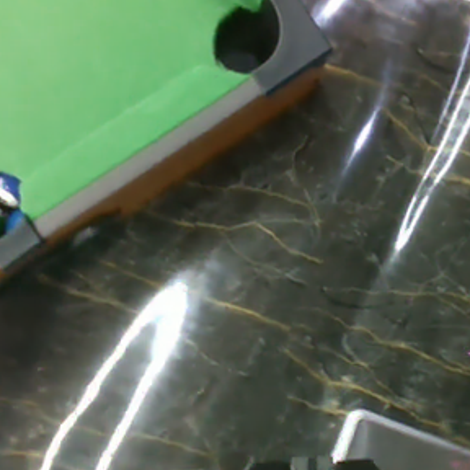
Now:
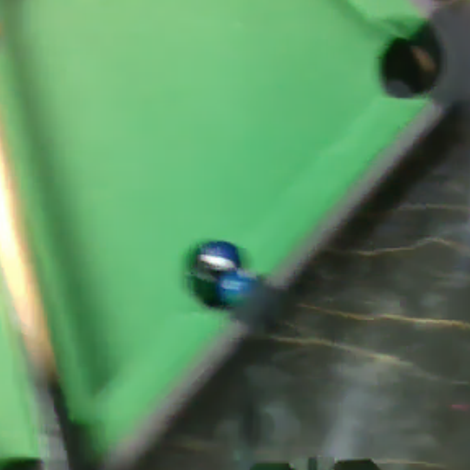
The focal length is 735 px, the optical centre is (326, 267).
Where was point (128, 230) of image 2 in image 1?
out of view
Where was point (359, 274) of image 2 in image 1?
[170, 242]
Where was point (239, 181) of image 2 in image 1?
[38, 115]
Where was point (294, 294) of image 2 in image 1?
[93, 248]
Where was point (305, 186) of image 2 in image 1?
[100, 135]
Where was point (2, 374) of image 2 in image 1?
out of view
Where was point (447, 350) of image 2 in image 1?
[242, 338]
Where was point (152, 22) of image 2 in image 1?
out of view
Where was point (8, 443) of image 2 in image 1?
out of view
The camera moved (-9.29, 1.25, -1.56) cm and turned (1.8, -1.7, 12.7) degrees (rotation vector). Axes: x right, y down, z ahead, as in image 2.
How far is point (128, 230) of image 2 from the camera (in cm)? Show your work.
In image 1: out of view, so can't triangulate
Depth by eye ~ 37.0 cm
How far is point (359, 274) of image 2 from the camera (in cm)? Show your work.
In image 1: (170, 242)
Lens distortion: small
Corrected for the turn = (170, 242) rotated by (-1.8, 1.7, -12.7) degrees = (193, 297)
Shift in x = 193 - 359 = -166 px
Pixels from centre = 193 - 326 = -133 px
Depth = (focal length * move right - pixels from centre * move ahead) / shift = (735 * (-9.29) - (-133) * (-1.56)) / (-166) = (-6828.15 - 207.48) / (-166) = -7035.63 / (-166) = 42.4 cm
